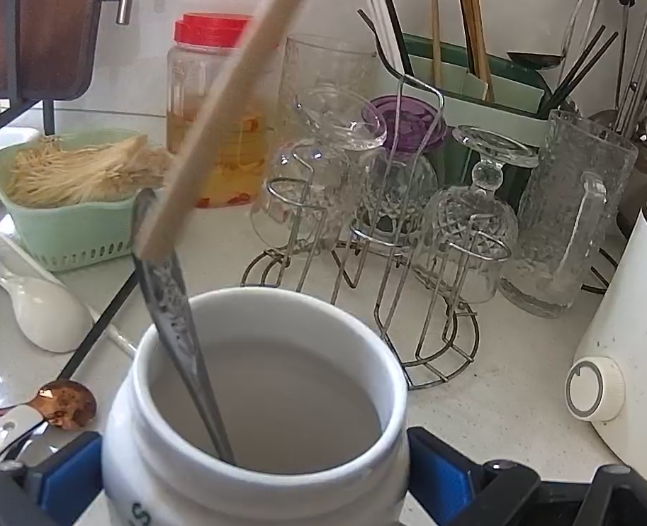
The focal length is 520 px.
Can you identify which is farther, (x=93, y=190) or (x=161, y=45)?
(x=161, y=45)

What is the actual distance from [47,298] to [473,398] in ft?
0.892

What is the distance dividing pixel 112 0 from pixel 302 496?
1.532 ft

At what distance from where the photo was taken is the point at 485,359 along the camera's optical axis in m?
0.346

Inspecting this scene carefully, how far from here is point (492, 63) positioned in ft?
1.531

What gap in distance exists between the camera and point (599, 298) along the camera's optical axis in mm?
455

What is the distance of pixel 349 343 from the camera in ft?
0.417

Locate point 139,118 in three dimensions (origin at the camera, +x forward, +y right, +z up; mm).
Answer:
(526, -193, 159)

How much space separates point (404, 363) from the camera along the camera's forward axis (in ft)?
1.064

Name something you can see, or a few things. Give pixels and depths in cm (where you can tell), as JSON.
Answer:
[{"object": "desk", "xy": [512, 384], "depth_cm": 32.9}, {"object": "jar", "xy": [252, 434], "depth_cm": 13.6}, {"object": "glass rack", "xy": [392, 229]}, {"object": "metal utensil", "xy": [182, 342], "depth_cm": 10.3}]

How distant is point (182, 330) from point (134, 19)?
473 millimetres

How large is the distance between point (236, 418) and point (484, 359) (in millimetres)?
254

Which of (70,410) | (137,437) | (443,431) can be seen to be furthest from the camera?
(443,431)

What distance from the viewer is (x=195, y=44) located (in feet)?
1.320

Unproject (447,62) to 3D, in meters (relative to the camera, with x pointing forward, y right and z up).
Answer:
(0.466, 0.121, 0.191)

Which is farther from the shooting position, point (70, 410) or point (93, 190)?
point (93, 190)

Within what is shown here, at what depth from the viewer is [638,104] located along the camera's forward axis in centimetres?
44.2

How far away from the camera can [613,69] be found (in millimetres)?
460
